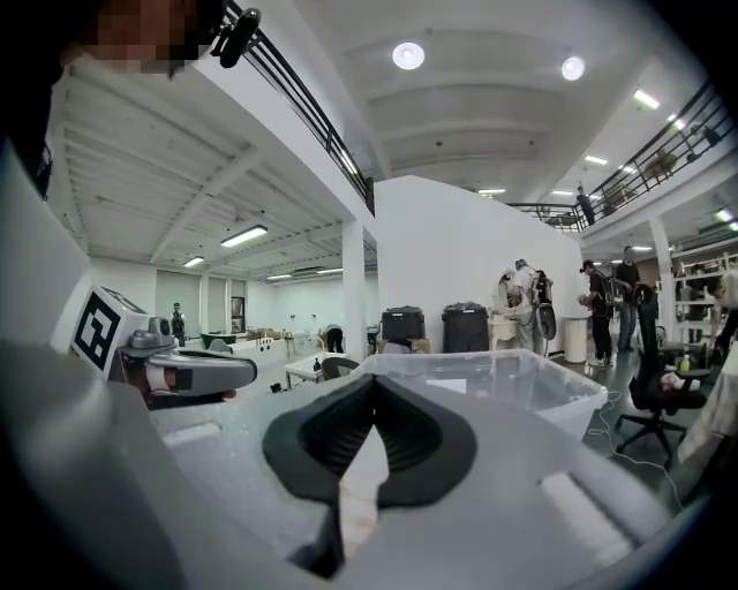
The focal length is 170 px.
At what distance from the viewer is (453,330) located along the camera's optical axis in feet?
6.816

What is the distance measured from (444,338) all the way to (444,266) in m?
1.240

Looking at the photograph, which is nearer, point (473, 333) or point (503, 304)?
point (473, 333)

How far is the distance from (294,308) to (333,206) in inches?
184.78

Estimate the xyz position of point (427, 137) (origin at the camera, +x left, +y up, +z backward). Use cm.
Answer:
(-170.0, 487.5, -436.1)

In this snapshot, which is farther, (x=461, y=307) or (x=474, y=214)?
(x=474, y=214)

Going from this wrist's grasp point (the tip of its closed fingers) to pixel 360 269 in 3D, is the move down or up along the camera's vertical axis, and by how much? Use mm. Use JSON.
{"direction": "up", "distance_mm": 350}

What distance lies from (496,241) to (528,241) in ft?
2.187

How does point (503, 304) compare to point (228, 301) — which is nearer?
point (503, 304)

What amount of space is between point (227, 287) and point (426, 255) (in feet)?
19.610

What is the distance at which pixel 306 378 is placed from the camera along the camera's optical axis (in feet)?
5.196

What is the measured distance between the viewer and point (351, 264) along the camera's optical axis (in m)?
2.315

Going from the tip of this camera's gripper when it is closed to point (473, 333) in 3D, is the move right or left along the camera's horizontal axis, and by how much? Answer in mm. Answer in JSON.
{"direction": "right", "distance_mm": 1240}

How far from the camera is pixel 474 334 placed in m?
1.951

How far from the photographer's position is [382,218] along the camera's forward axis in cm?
320.1

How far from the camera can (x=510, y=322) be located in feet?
7.161

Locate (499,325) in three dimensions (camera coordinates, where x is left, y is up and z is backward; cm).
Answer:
(-184.3, -51.1, -220.2)

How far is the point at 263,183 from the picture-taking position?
1697 mm

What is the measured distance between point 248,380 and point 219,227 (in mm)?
3650

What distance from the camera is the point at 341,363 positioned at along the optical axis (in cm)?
153.6

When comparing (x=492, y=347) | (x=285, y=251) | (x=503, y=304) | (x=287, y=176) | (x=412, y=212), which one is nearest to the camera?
(x=287, y=176)

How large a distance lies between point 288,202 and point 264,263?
332.8 centimetres

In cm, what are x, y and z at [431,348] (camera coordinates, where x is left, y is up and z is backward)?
(-97.2, -97.1, -275.8)

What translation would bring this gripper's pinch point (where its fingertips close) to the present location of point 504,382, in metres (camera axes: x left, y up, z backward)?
(-0.501, -0.293, -0.417)

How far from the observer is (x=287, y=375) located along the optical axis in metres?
1.691

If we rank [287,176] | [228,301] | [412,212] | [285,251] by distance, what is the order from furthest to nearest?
[228,301] > [285,251] > [412,212] > [287,176]

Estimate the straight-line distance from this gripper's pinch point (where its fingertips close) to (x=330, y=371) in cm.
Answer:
143.6
